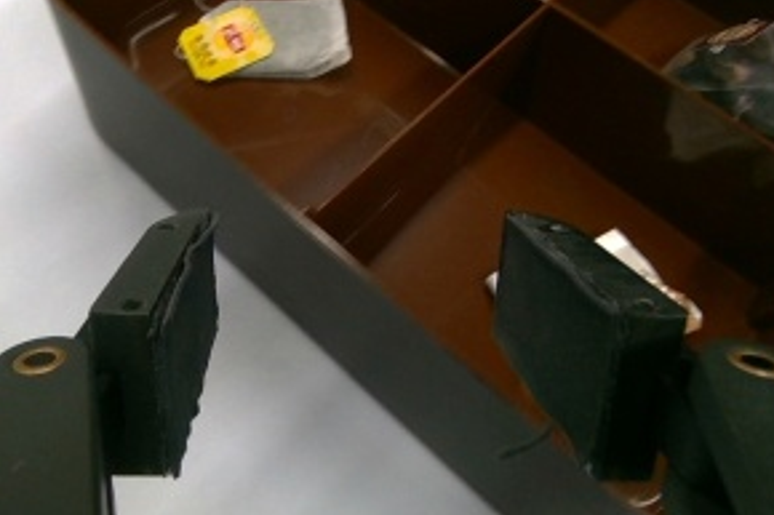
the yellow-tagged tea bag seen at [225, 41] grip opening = 3 centimeters.
